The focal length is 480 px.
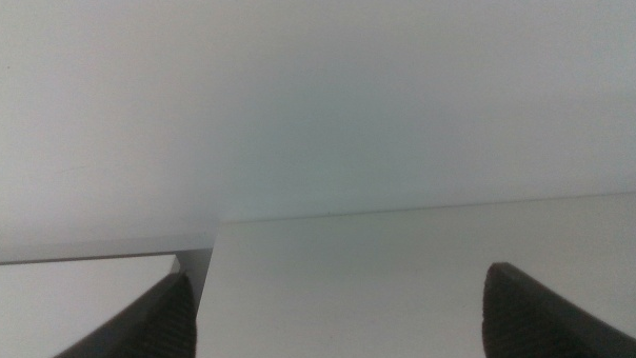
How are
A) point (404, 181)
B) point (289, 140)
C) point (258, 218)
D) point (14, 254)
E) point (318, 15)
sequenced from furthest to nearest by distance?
point (14, 254), point (258, 218), point (404, 181), point (289, 140), point (318, 15)

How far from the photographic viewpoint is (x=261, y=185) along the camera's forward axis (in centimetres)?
69.6

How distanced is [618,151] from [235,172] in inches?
20.79

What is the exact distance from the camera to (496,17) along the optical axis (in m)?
0.54

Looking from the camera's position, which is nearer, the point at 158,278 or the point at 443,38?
the point at 443,38

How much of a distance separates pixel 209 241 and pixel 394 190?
310mm

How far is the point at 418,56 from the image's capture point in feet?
1.87

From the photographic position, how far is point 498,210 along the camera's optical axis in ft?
2.29

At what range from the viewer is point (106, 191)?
2.310 feet

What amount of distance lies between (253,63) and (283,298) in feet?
0.98

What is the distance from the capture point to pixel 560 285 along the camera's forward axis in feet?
1.92

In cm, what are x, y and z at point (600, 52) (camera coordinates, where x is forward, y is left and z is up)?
(56.3, -33.4, 15.0)

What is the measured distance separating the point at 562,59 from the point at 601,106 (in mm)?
94

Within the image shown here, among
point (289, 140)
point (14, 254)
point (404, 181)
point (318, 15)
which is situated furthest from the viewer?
point (14, 254)

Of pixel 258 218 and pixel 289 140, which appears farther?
pixel 258 218

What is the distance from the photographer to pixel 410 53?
1.857 feet

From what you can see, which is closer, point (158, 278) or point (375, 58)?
point (375, 58)

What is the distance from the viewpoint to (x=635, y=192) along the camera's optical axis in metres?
0.69

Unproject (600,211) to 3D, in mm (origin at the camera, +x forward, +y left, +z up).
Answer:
(671, -398, -45)

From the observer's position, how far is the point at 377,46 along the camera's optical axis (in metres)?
0.56

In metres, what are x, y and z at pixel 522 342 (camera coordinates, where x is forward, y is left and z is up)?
(0.098, -0.042, -0.034)

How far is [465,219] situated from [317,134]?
0.25 meters

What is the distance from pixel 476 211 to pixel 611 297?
0.20 meters
